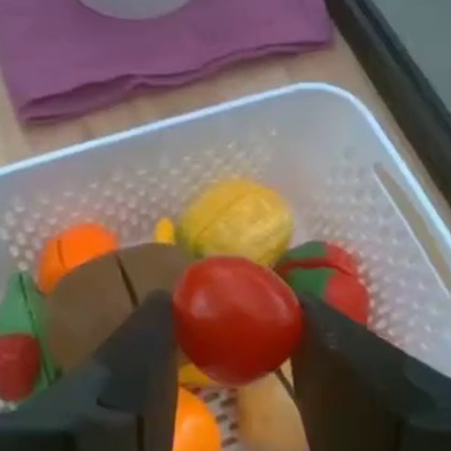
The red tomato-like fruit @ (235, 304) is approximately 2.6 centimetres in width.
